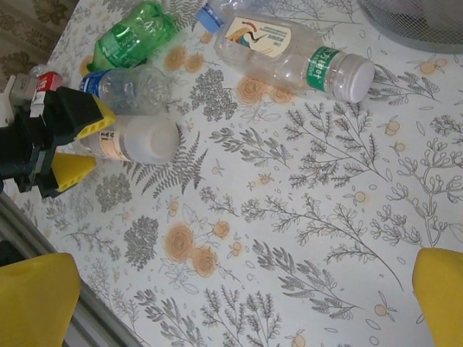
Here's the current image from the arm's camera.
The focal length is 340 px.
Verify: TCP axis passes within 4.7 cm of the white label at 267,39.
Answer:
yes
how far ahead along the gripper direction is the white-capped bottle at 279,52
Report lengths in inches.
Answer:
approx. 9.8 in
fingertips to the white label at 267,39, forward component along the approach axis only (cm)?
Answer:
approx. 26.5 cm
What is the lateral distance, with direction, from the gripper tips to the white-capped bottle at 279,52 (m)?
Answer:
0.035 m to the right
